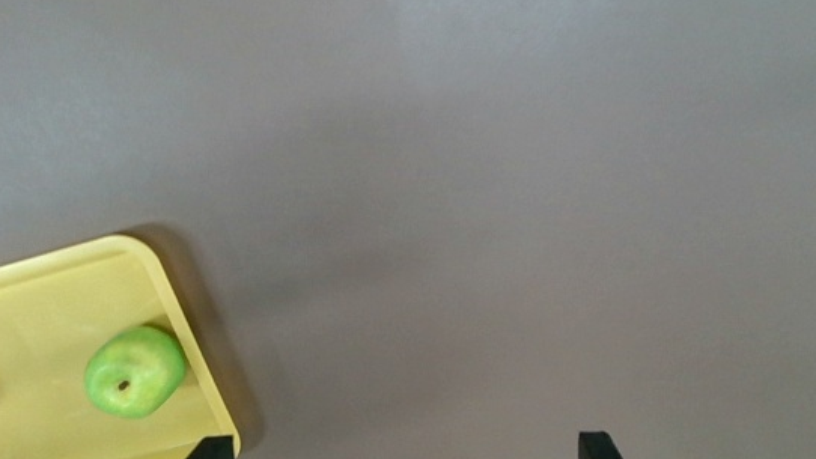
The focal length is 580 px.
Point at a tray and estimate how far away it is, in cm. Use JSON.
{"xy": [36, 322], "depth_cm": 56.5}
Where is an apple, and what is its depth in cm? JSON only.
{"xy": [134, 370], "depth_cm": 51.3}
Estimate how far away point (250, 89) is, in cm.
51.1
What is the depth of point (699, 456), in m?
0.65
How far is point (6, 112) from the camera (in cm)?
50.8
